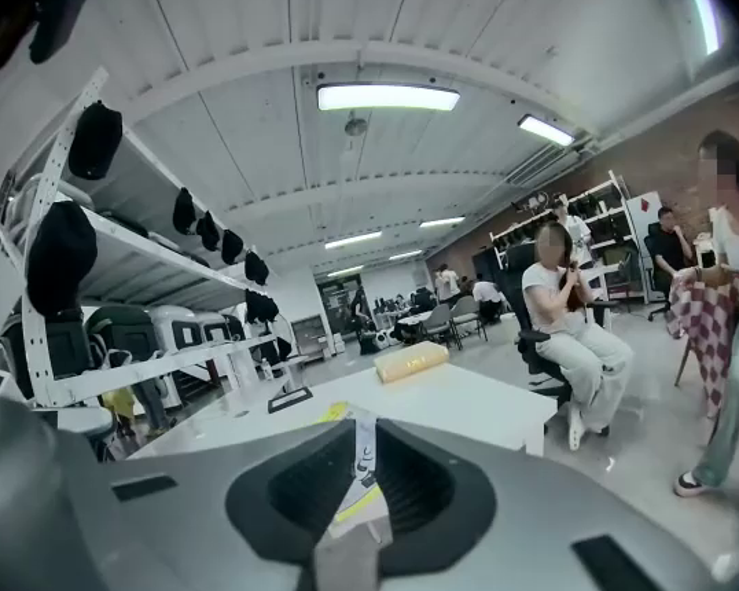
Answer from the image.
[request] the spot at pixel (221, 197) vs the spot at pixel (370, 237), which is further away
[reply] The spot at pixel (370, 237).
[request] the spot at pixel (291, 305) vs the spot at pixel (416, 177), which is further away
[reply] The spot at pixel (291, 305).
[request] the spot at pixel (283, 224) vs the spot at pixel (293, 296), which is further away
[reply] The spot at pixel (293, 296).
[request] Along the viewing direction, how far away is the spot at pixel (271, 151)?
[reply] 6.2 ft.
